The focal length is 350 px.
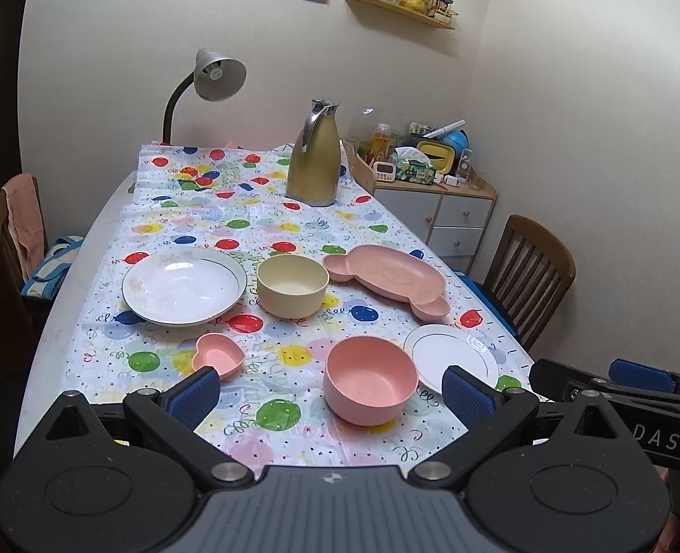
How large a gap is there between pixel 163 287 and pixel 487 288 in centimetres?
123.2

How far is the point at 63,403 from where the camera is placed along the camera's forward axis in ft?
0.23

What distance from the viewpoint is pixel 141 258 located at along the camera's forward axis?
57.4 cm

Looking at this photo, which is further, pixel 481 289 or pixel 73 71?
pixel 481 289

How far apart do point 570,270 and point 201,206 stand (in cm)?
105.5

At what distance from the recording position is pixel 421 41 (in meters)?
1.15

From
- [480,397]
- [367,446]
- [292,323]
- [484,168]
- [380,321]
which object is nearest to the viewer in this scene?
[480,397]

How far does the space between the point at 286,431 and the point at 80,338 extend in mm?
323

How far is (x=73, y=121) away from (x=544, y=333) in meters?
1.86

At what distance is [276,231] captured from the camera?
0.74 meters

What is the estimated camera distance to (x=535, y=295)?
3.651 ft

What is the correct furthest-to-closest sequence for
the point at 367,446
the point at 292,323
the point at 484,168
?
the point at 484,168, the point at 292,323, the point at 367,446

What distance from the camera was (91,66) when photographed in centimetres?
76.8

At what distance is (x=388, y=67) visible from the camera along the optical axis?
1.18m

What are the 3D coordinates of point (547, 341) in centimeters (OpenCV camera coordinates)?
(77.7, 23.6, 111.7)

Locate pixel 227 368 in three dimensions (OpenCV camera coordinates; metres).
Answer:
(-0.142, 0.116, 0.412)

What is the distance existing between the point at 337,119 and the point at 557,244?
914mm

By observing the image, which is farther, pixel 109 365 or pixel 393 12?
pixel 393 12

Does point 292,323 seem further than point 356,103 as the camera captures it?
No

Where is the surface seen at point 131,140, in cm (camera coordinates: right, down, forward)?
(-71.4, -47.5, 97.6)

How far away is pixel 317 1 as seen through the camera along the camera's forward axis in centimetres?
94.7

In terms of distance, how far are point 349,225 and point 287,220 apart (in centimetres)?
14.9

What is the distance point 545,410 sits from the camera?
0.274 ft
